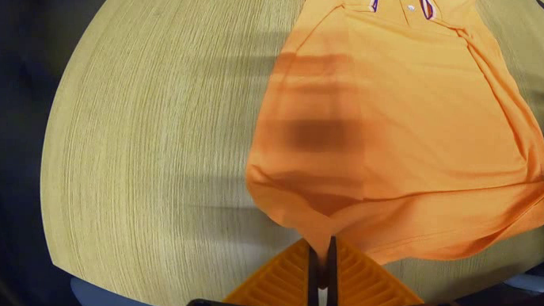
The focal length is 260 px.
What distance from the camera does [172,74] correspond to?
265 mm

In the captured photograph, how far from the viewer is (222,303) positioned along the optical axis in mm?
81

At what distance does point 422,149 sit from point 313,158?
0.358ft

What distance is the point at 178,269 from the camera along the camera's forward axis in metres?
0.216

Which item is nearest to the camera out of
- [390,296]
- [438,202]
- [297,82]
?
[390,296]

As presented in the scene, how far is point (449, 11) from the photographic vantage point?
256 millimetres

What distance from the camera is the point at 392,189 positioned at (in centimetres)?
20.8

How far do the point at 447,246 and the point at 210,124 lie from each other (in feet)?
0.907

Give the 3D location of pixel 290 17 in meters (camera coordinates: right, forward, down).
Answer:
(0.015, 0.270, -0.187)

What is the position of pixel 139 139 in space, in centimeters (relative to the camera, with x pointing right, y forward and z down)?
(-14.6, 25.0, -1.3)

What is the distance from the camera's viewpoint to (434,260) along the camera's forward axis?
0.660 feet

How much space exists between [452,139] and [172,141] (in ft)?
0.957

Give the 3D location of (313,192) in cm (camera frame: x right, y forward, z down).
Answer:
(3.6, 21.6, 3.9)

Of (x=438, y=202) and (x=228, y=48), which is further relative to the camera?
(x=228, y=48)

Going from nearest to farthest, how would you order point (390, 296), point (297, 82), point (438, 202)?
point (390, 296) → point (438, 202) → point (297, 82)

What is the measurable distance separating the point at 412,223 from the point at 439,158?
0.080 metres

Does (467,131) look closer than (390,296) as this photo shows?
No

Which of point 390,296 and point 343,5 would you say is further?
point 343,5

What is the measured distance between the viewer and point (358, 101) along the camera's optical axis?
0.234m

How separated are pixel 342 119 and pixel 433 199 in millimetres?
125

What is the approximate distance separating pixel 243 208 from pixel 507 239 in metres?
0.311

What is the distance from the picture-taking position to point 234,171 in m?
0.233

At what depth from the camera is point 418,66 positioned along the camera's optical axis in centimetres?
24.3
